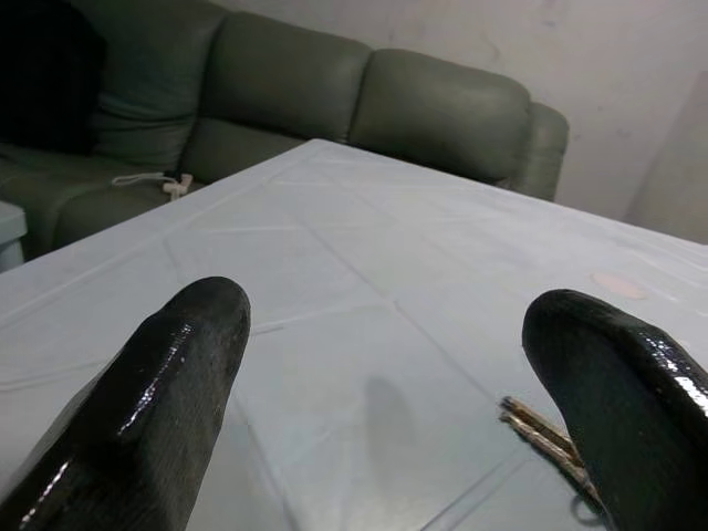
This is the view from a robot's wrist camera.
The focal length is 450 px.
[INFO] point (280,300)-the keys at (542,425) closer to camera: the keys at (542,425)
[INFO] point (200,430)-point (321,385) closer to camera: point (200,430)
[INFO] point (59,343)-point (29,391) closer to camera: point (29,391)
